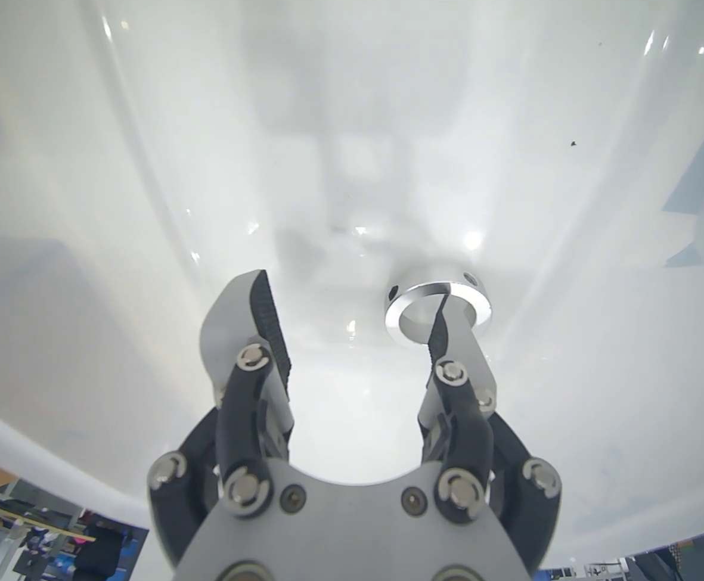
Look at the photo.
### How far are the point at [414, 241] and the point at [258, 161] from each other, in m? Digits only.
0.071

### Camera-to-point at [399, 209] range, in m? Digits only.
0.117

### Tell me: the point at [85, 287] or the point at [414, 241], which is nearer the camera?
point at [414, 241]

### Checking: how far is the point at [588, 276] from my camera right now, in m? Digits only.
0.129

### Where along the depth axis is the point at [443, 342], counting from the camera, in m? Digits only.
0.104

